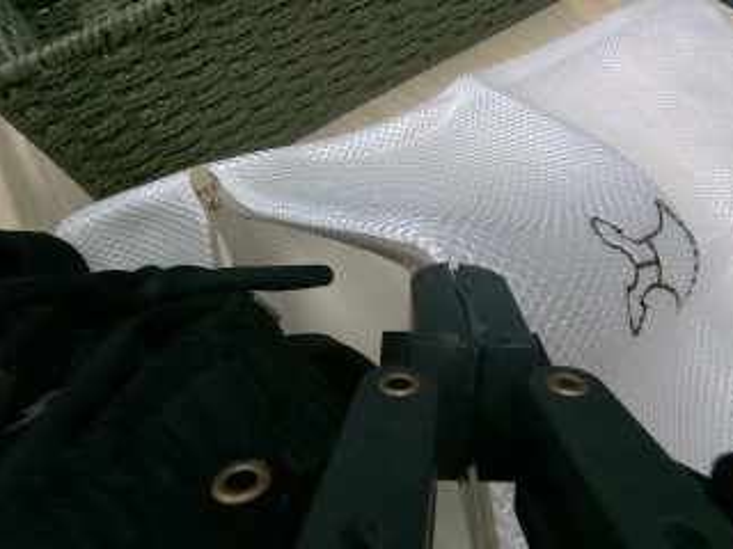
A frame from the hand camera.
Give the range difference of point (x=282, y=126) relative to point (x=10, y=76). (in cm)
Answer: ~9.9 centimetres
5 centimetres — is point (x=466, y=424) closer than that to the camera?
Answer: no
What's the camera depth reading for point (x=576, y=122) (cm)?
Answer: ~31.2 centimetres
